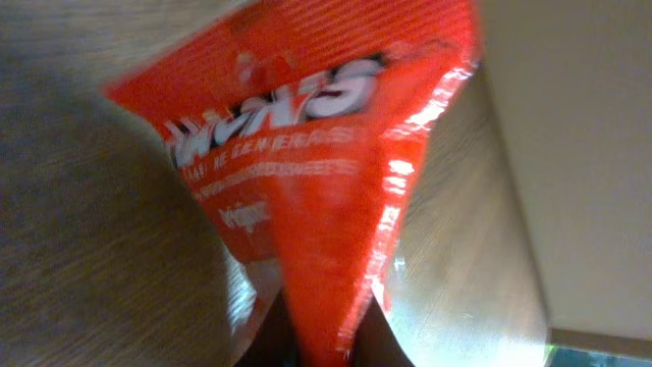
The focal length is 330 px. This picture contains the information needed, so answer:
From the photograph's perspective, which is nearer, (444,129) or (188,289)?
(188,289)

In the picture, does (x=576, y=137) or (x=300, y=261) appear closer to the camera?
(x=300, y=261)

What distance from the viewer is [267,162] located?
8.0 centimetres

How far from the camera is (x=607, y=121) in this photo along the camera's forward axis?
435 mm

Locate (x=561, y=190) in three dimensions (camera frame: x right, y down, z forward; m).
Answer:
(0.363, 0.012, 0.498)

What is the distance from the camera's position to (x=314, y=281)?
68mm

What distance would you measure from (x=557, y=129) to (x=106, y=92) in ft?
1.793

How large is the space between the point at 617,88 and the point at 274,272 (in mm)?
527

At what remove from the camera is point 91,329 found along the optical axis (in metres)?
0.113

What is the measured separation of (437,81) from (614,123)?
1.673 feet

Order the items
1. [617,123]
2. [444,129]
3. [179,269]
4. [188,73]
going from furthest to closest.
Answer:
[617,123] > [444,129] > [179,269] > [188,73]

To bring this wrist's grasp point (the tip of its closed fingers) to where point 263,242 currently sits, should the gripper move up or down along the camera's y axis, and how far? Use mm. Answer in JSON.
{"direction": "up", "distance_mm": 19}

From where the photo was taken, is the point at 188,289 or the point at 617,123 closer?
the point at 188,289

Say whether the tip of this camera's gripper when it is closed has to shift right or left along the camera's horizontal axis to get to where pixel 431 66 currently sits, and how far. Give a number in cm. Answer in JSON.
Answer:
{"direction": "right", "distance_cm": 2.4}

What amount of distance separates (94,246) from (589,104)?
0.559 metres

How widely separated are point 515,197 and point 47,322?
0.579 m

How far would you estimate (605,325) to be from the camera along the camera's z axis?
53.3 cm

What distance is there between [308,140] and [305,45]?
25 millimetres

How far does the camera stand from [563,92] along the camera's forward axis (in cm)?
45.1

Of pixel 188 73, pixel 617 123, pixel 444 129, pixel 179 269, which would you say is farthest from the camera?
pixel 617 123

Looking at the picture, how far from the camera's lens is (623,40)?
1.295 ft

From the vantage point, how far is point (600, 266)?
506 millimetres

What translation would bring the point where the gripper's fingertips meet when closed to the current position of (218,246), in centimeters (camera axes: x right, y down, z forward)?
(-4.8, -0.6, 5.6)

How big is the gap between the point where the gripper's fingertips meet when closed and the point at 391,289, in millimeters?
163

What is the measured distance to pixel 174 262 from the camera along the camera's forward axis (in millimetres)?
136

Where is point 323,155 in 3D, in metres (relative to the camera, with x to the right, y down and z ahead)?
(0.000, -0.006, 0.074)

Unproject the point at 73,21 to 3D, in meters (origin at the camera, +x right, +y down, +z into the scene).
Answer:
(-0.094, -0.060, 0.123)
